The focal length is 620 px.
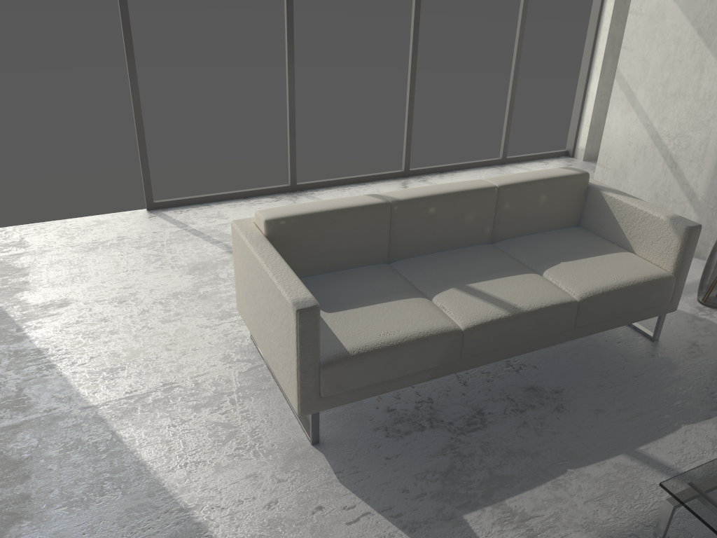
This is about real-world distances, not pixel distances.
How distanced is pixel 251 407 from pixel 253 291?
0.46m

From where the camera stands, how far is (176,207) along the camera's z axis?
4273 millimetres

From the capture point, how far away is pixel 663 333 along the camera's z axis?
119 inches

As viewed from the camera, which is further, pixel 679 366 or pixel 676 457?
pixel 679 366

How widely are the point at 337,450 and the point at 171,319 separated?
1.19 metres

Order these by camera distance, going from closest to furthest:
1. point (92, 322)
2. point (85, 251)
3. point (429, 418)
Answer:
point (429, 418) → point (92, 322) → point (85, 251)

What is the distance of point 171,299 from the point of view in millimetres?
3167

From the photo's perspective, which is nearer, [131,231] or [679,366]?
[679,366]

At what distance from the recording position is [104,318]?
2.99m

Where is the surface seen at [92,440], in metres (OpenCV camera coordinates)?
(-0.97, 0.62, 2.26)

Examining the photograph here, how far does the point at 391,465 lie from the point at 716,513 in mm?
1002

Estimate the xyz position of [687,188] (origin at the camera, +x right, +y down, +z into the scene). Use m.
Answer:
(2.01, -0.49, 3.79)

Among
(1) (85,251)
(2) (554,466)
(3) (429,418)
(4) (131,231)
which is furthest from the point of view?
(4) (131,231)

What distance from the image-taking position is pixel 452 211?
111 inches

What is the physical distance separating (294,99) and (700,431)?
10.4ft

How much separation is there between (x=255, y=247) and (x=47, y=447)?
1027 mm

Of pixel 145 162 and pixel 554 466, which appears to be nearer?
pixel 554 466

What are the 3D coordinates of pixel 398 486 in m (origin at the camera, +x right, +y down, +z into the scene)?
(0.14, 0.74, 2.10)

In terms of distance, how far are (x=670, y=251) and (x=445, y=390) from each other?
1.20 metres

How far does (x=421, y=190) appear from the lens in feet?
9.17

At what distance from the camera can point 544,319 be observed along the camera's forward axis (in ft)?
8.14

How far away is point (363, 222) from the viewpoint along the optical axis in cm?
264

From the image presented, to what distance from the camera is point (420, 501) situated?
2.05 meters
